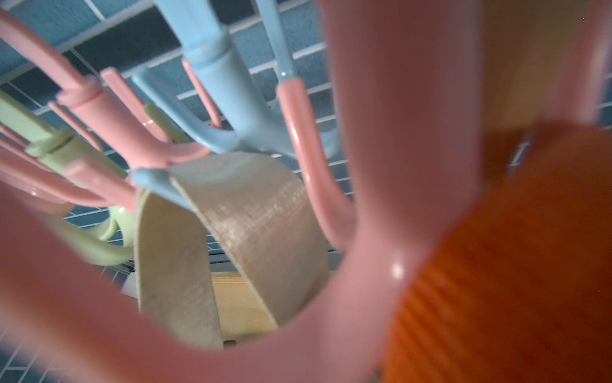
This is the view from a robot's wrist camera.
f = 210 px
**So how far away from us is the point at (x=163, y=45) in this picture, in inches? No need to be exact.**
9 in.

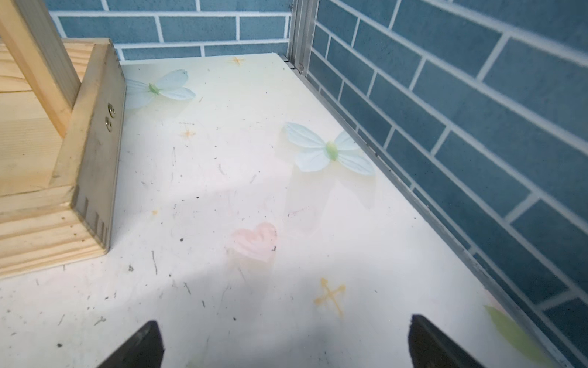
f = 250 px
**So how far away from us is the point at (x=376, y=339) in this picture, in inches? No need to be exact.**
6 in.

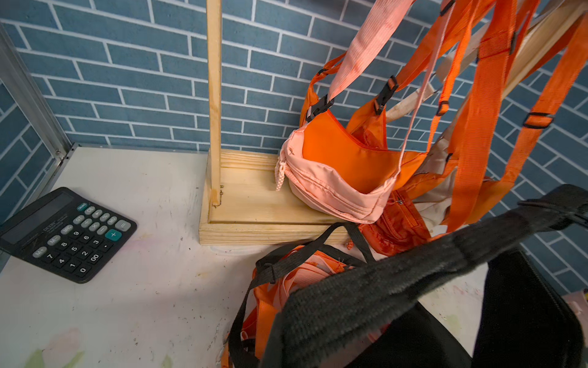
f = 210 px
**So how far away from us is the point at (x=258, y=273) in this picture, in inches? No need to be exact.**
14 in.

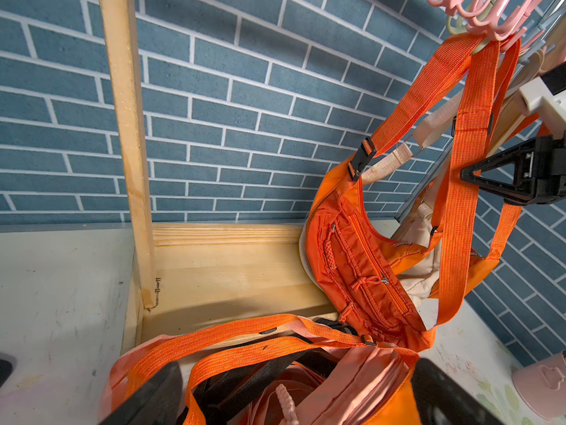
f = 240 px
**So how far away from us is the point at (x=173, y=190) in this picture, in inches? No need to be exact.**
20 in.

